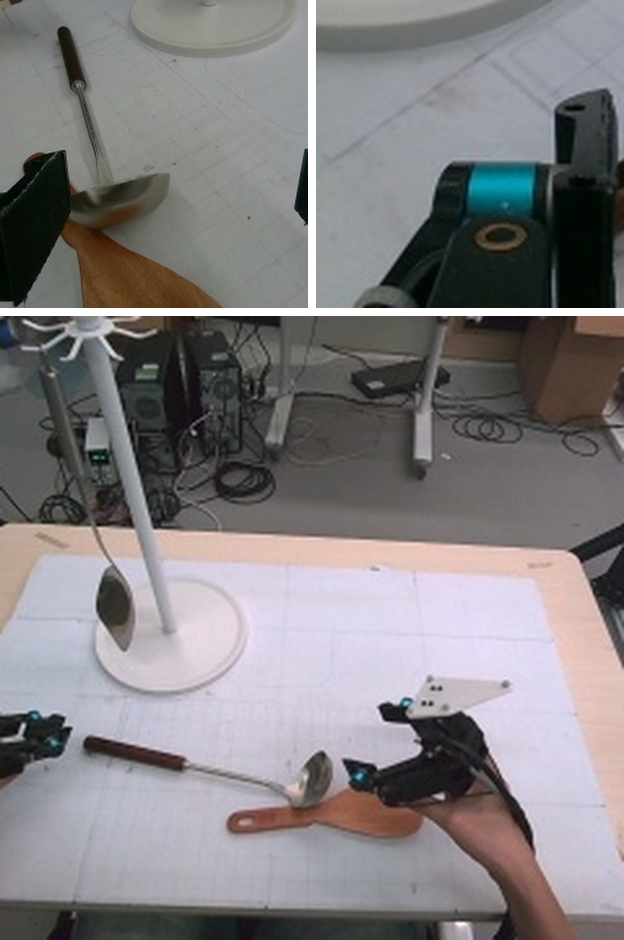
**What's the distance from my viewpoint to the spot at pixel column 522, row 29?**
around 22.3 cm

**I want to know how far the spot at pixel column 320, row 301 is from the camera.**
around 18.0 cm

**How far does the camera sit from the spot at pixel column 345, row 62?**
around 22.4 cm

